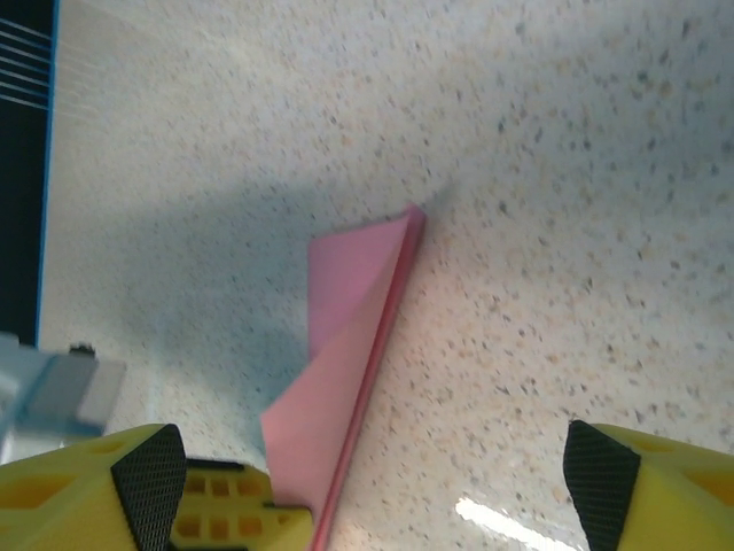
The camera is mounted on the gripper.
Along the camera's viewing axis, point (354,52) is 228 mm out.
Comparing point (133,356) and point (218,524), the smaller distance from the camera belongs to point (218,524).
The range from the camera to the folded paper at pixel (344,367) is 184 mm.
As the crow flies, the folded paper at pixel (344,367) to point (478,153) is 102 mm.
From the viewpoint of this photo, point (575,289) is 151 mm away.
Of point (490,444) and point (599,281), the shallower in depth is point (599,281).
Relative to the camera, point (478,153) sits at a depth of 178 mm.
